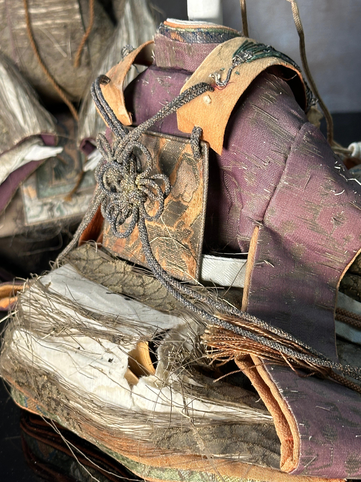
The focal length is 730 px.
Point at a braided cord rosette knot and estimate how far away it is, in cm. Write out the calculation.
Pixel: (128, 186)
Edge pixels: (101, 134), (132, 231)
Size in pixels = √((132 − 101)² + (231 − 134)²) = 102 px
Actual size ≈ 3.7 cm
Depth = focal length × actual size / size in pixels = 730 × 3.7 / 102 = 26.5 cm
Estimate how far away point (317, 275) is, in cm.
25.5
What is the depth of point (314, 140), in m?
0.247
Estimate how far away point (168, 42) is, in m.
0.268
